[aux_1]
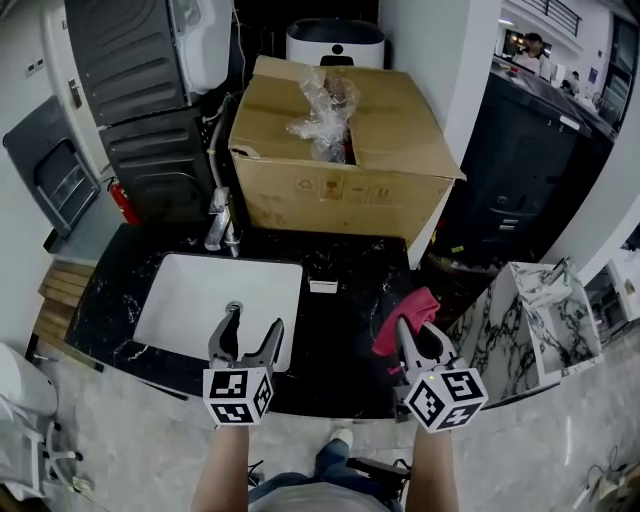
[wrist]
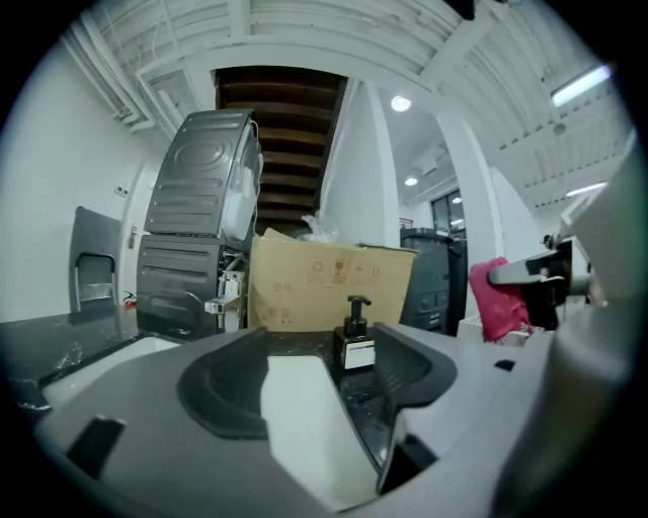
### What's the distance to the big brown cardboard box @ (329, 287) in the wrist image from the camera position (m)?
0.429 metres

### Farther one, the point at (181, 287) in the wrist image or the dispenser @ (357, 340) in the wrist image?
The point at (181, 287) in the wrist image

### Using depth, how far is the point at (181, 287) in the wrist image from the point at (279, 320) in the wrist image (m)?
0.557 metres

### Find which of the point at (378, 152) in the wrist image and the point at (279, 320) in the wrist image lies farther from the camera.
The point at (378, 152) in the wrist image

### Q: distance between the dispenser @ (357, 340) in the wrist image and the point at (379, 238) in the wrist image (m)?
0.645 metres

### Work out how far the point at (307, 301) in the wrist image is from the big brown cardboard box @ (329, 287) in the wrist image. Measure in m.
0.075 metres

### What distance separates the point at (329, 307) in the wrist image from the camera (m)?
0.433 metres

